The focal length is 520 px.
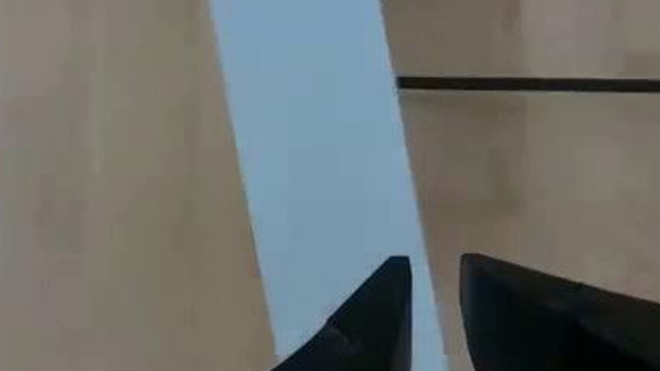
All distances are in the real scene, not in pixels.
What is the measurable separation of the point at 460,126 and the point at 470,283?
0.110 meters

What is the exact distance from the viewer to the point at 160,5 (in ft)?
0.637

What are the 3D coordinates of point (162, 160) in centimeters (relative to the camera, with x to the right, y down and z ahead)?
(-6.0, -0.9, 19.8)

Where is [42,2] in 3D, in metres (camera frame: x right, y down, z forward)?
(-0.100, -0.064, 0.196)

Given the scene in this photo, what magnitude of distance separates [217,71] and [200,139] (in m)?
0.025

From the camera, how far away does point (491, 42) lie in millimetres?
189

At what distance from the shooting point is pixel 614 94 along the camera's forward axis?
0.187 metres

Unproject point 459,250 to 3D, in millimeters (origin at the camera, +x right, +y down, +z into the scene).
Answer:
(49, 25, 193)

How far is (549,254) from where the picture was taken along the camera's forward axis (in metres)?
0.191

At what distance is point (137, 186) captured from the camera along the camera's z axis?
0.651 feet

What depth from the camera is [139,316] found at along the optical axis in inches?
7.92

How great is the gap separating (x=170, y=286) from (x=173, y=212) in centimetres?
2.7

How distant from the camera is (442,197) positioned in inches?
7.59

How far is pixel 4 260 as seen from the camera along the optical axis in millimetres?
202

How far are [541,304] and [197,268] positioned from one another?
0.154 meters

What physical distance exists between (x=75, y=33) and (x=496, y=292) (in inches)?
7.03

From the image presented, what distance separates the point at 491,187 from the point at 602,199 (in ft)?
0.145

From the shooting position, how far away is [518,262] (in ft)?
0.630
